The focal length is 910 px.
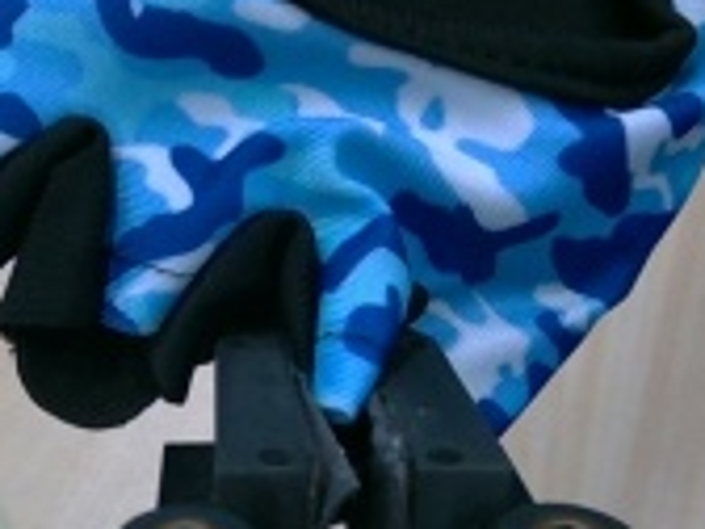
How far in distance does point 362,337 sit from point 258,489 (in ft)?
0.068

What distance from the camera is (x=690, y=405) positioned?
223 millimetres

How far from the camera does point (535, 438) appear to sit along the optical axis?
21.5cm

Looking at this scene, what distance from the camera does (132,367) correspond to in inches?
3.66

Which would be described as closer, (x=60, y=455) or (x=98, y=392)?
(x=98, y=392)

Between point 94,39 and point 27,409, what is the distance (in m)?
0.147

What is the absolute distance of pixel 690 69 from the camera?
99 mm

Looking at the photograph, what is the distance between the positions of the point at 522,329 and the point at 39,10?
0.197 feet

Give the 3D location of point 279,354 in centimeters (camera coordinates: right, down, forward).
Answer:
(-0.7, 0.9, 8.8)

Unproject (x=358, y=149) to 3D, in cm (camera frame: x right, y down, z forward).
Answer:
(0.0, -1.1, 9.0)

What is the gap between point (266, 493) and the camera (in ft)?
0.234

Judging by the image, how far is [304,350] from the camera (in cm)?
8.8

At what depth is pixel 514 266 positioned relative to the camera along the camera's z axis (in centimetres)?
9.9

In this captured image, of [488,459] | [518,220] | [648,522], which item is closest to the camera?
[488,459]

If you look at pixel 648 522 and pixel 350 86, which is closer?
pixel 350 86

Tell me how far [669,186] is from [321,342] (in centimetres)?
4.2

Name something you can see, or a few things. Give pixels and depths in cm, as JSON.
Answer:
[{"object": "glove", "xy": [346, 94], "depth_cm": 9.2}]

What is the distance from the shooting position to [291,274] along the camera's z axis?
0.088m
